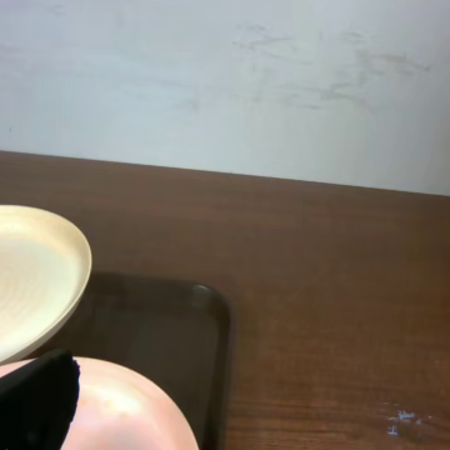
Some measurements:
From the tips of the fingers, how far is it to the black tray seen at [145, 324]? (in inches) Round it.
Answer: 10 inches.
